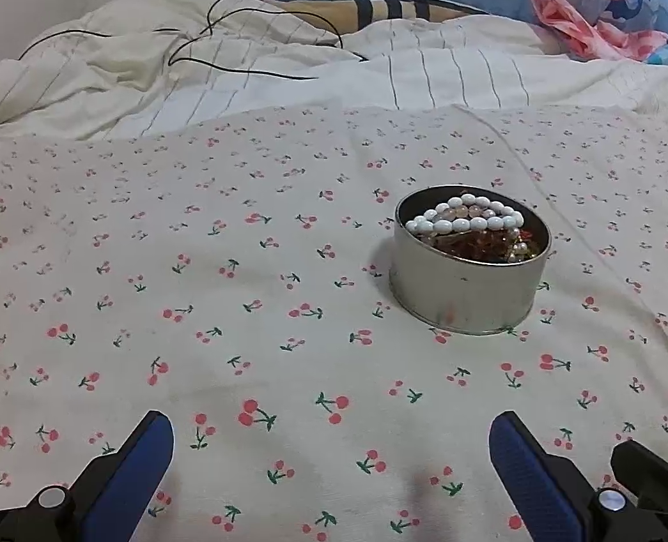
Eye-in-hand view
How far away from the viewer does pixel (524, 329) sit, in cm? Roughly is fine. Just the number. 21
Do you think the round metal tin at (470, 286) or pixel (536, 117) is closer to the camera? round metal tin at (470, 286)
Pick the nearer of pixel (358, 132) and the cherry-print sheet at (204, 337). cherry-print sheet at (204, 337)
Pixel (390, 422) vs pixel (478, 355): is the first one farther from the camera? No
